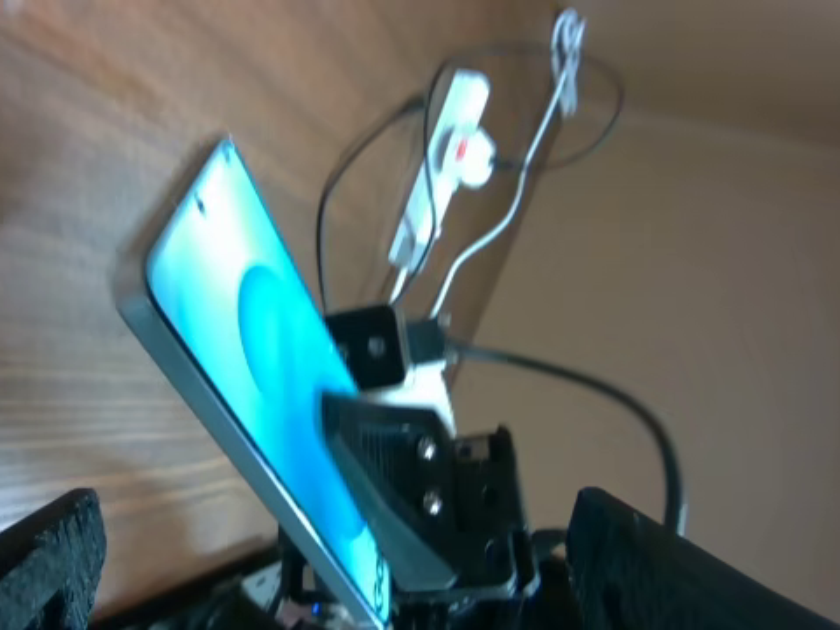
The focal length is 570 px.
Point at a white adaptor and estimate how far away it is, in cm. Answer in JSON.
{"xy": [462, 147], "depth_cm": 54.2}
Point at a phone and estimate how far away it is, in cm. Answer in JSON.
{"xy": [217, 307], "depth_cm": 12.4}
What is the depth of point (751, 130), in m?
0.816
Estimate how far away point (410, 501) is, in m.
0.194
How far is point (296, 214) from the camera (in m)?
0.438
